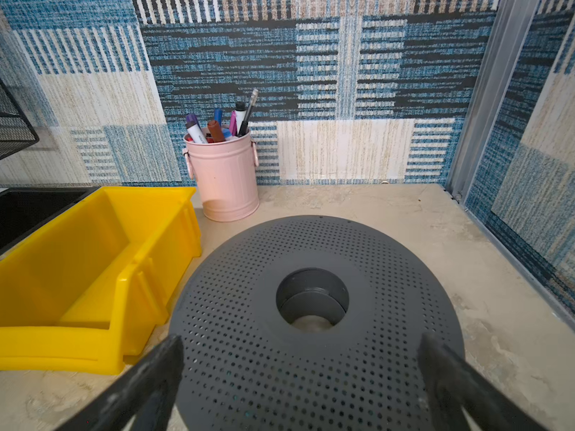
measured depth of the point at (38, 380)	21.4 cm
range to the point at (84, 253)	27.7 cm
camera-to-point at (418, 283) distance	19.4 cm
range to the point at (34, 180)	55.8 cm
